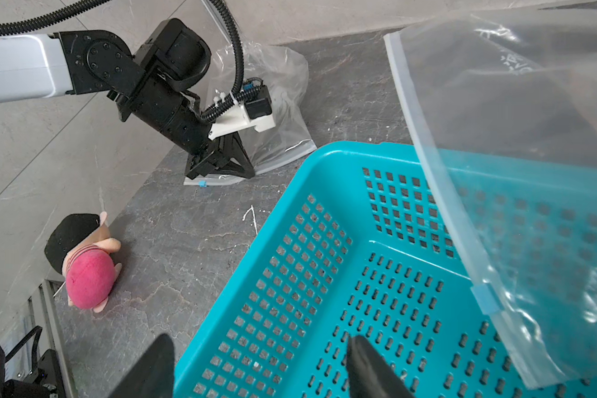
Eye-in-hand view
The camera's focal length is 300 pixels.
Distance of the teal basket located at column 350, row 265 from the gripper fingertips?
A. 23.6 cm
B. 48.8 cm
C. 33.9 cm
A.

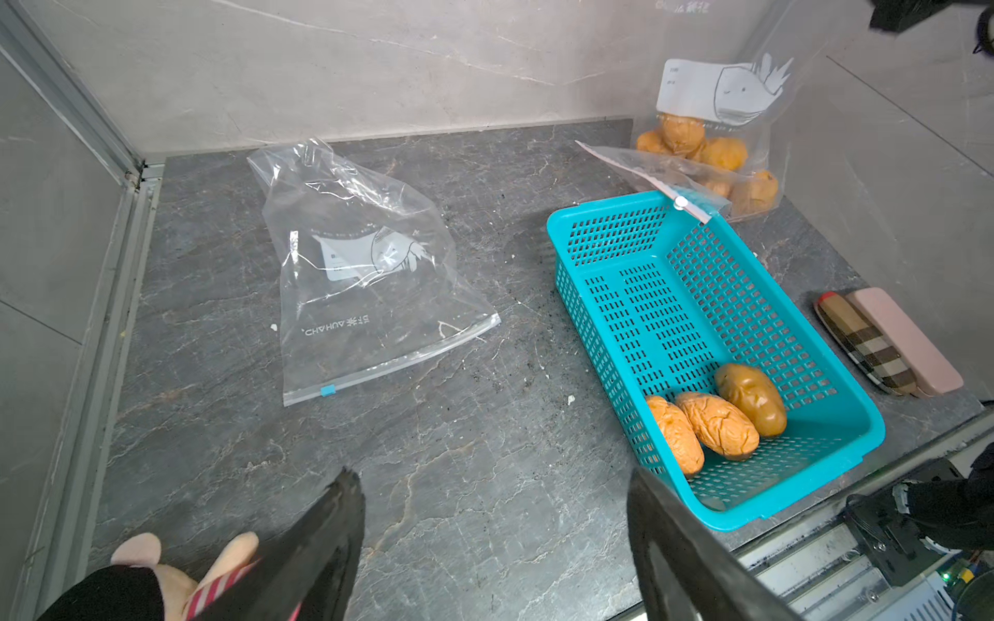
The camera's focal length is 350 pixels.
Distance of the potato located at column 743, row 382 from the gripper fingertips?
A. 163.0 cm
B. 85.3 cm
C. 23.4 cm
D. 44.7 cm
D.

